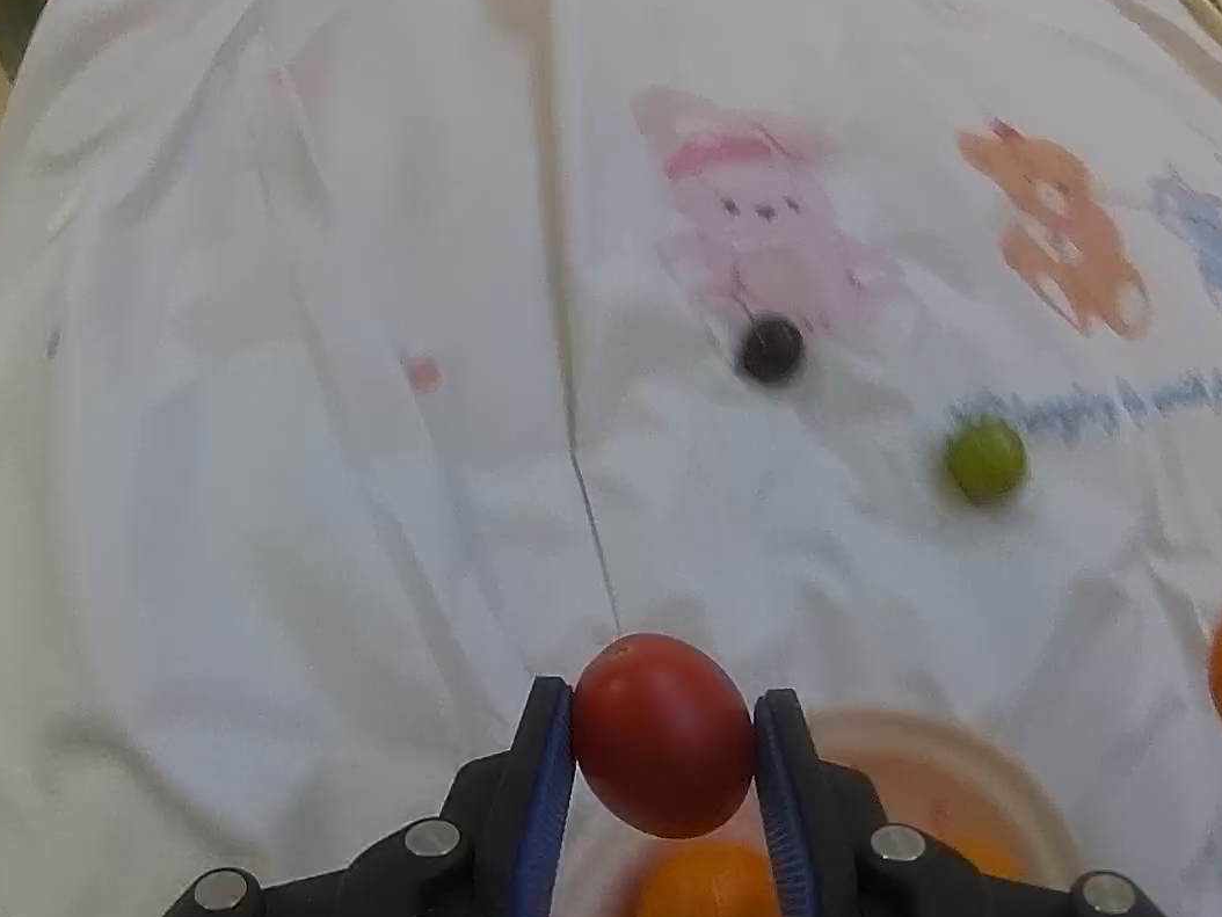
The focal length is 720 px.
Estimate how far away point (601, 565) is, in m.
0.222
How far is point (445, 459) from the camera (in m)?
0.219
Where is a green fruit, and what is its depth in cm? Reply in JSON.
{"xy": [989, 465], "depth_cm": 24.5}
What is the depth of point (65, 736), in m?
0.147
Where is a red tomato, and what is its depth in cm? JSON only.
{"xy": [660, 721], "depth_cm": 11.1}
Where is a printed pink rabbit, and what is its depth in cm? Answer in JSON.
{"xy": [763, 245], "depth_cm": 27.9}
